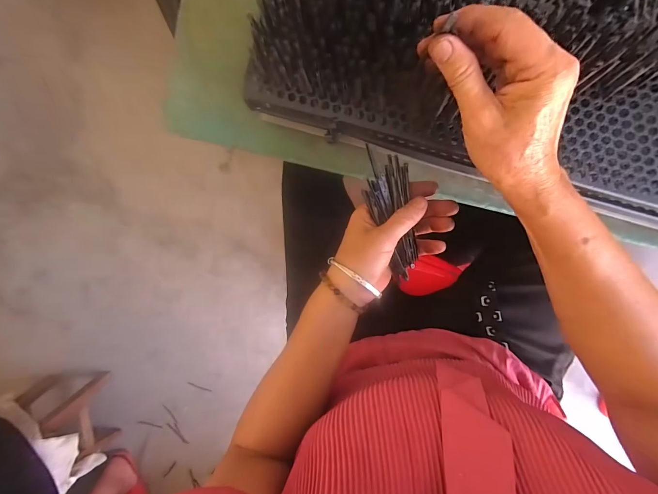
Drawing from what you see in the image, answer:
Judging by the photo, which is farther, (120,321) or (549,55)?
(120,321)

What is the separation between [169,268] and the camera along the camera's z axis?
1164 millimetres

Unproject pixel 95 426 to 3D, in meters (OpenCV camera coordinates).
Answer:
(-0.850, 0.653, 1.114)

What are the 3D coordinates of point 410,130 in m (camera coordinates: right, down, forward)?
(0.078, -0.112, 0.292)

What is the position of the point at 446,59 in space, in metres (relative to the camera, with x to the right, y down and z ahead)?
(0.077, -0.123, 0.200)

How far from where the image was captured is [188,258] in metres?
1.15

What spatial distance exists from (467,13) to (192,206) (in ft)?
3.45

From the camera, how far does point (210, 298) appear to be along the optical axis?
1122 millimetres

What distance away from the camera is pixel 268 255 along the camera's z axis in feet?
3.38

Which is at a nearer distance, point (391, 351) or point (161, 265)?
point (391, 351)

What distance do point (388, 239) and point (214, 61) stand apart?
0.33m

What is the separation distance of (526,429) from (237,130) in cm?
42.8

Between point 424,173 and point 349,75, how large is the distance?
15.7 cm

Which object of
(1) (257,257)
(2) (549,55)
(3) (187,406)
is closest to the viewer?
(2) (549,55)

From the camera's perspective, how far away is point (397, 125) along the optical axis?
0.29m

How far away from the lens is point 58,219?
1091 millimetres

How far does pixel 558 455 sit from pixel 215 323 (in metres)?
1.09

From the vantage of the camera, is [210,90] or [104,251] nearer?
[210,90]

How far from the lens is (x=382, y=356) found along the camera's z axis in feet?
1.22

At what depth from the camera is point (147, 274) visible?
3.897ft

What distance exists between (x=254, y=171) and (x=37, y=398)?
3.695 feet

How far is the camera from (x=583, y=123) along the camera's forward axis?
0.27 m

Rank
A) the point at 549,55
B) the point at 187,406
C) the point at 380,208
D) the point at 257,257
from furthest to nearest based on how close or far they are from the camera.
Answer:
1. the point at 187,406
2. the point at 257,257
3. the point at 380,208
4. the point at 549,55
